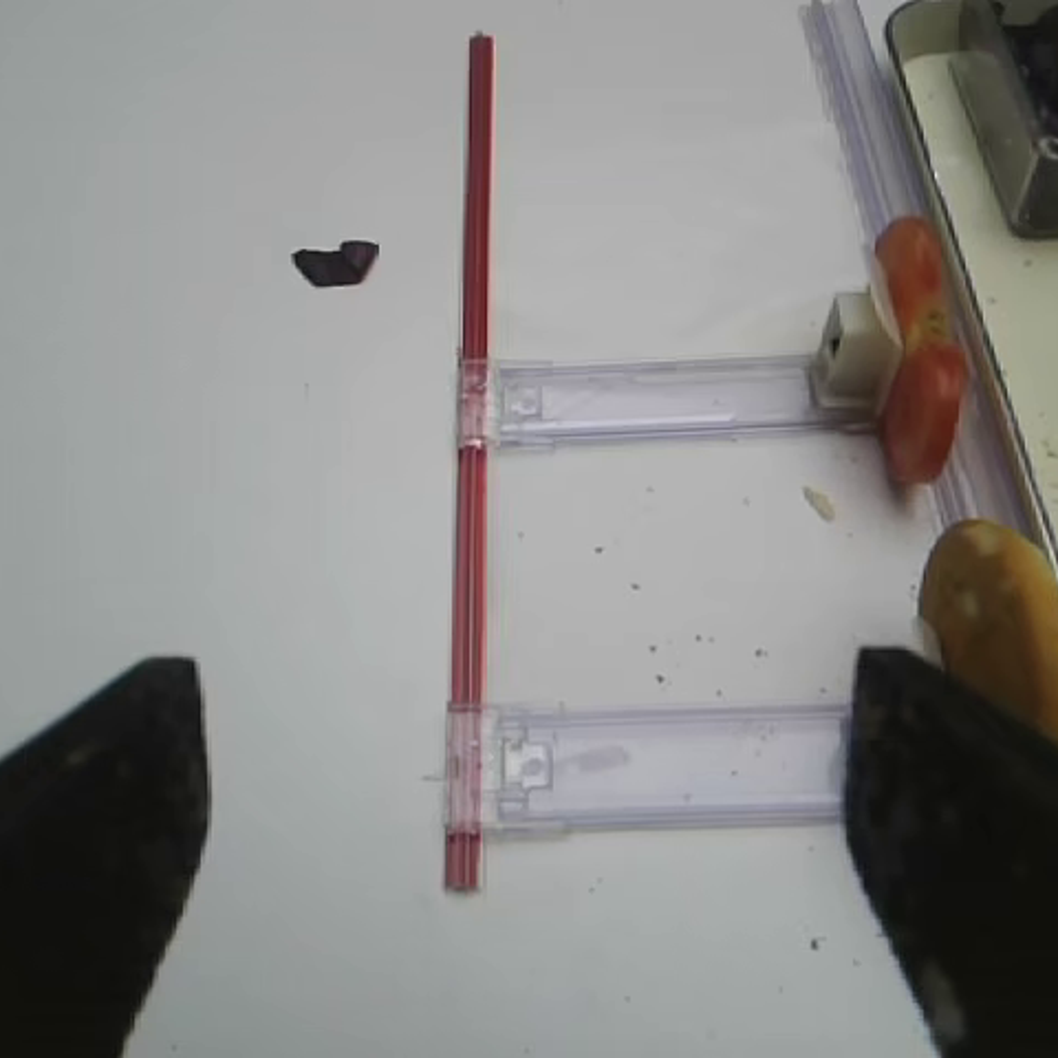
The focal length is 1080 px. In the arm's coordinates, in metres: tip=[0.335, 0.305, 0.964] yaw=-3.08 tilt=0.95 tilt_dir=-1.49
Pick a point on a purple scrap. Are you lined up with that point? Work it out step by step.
Purple scrap: at (336, 261)
Where the gripper would land if lowered straight down: (541, 1000)
Error right in the image ≈ -0.082 m
Error up in the image ≈ 0.285 m
Image right, in the arm's axes = (cos(yaw), sin(yaw)) = (cos(-3.08), sin(-3.08)) = (-0.998, -0.062)
Image up, in the arm's axes = (-sin(yaw), cos(yaw)) = (0.062, -0.998)
Move = error right · image right + error up · image up = -0.082 · (-0.998, -0.062) + 0.285 · (0.062, -0.998) = (0.100, -0.279) m
Target = tip + move = (0.335, 0.305) + (0.100, -0.279) = (0.435, 0.026) m
Length of the move = √(0.100² + (-0.279)²) = 0.296 m
Lined up (within 0.02 m)? 0.296 ≥ 0.02, so no
